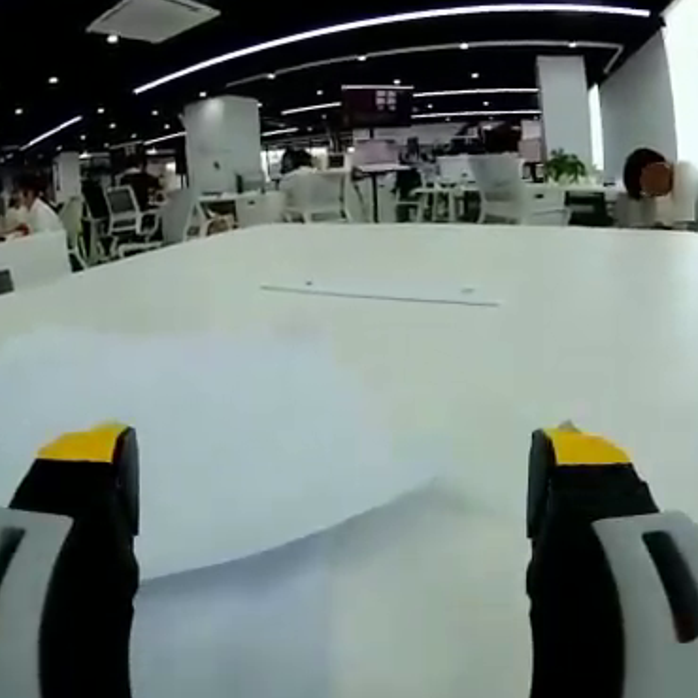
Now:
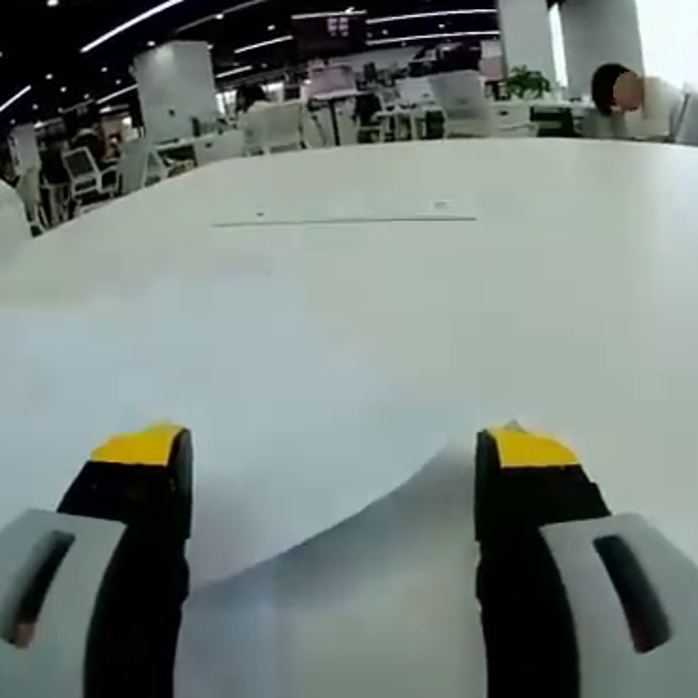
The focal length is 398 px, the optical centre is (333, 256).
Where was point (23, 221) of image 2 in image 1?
[63, 249]
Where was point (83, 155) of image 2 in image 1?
[126, 193]
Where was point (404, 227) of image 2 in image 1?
[435, 308]
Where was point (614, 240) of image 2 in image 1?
[616, 328]
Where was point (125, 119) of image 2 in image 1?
[169, 164]
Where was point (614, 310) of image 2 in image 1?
[603, 387]
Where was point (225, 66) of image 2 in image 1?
[272, 126]
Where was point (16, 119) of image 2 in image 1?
[62, 146]
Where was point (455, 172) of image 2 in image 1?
[485, 259]
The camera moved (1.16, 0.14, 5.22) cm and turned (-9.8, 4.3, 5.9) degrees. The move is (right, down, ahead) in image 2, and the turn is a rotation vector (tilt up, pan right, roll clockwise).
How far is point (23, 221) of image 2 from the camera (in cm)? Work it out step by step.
In image 1: (63, 249)
Lens distortion: too large to triangulate
Depth ≈ 162.9 cm
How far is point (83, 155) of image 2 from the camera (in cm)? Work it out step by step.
In image 1: (126, 193)
Lens distortion: too large to triangulate
Depth ≈ 355.7 cm
